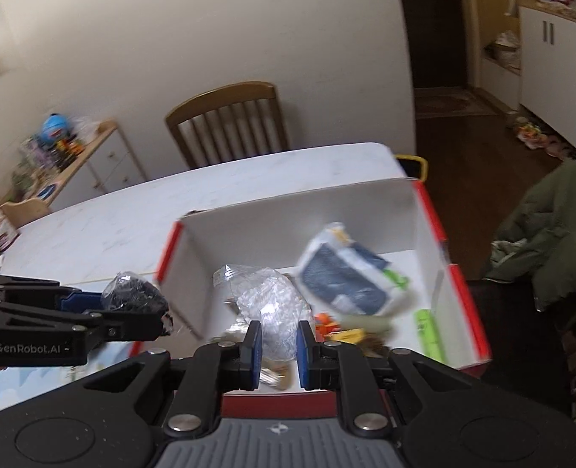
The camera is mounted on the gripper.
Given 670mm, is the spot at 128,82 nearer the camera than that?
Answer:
no
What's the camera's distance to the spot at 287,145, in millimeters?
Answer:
1220mm.
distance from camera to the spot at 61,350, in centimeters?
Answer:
Maybe 11.1cm.
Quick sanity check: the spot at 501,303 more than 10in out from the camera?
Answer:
yes
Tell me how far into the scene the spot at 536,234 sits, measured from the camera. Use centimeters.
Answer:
Somewhere near 52.1cm.
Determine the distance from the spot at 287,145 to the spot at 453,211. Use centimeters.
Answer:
Looks like 89.9cm.
